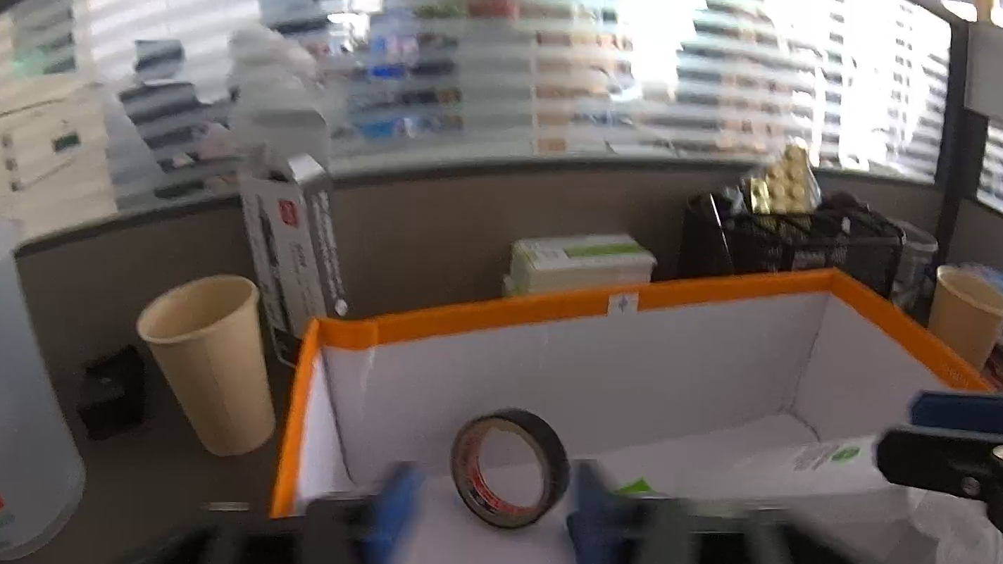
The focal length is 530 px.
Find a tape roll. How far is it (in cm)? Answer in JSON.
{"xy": [493, 509], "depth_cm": 24.4}
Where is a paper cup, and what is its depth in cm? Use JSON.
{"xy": [231, 375], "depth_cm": 26.7}
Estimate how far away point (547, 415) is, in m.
0.267
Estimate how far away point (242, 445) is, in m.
0.294
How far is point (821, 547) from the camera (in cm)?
7.0
